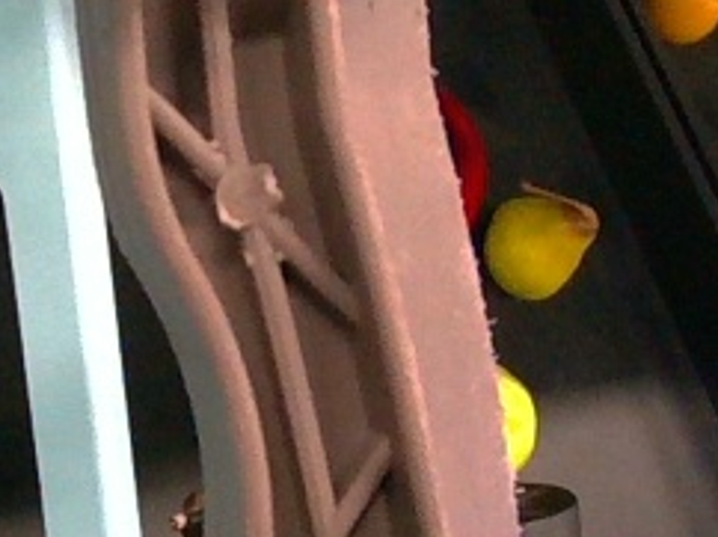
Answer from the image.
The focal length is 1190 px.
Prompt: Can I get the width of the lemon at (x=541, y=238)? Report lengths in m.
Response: around 0.064 m

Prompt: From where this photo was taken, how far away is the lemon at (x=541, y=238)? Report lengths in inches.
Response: around 31.3 in

